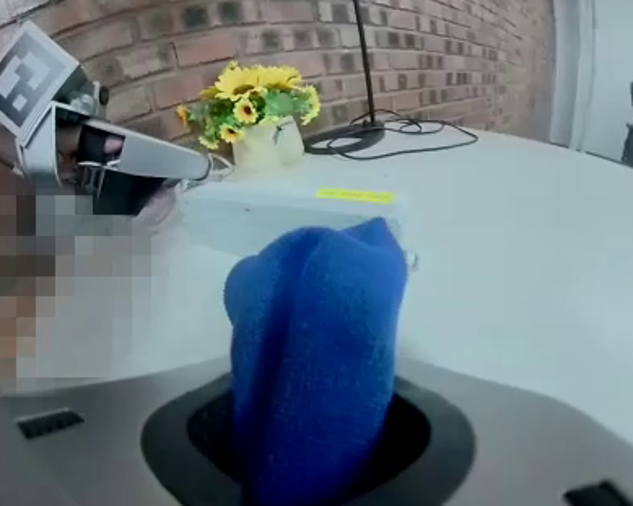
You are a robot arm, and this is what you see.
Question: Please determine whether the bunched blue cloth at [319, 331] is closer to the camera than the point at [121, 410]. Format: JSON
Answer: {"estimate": true}

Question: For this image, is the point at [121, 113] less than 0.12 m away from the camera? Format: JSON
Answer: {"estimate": false}

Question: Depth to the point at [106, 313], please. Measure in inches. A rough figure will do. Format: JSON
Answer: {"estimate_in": 7}

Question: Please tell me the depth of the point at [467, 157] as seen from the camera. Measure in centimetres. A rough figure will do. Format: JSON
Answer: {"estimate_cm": 33}

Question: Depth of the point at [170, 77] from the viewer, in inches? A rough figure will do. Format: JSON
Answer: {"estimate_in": 13}

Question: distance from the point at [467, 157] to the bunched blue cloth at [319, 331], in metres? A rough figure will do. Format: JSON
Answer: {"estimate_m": 0.39}

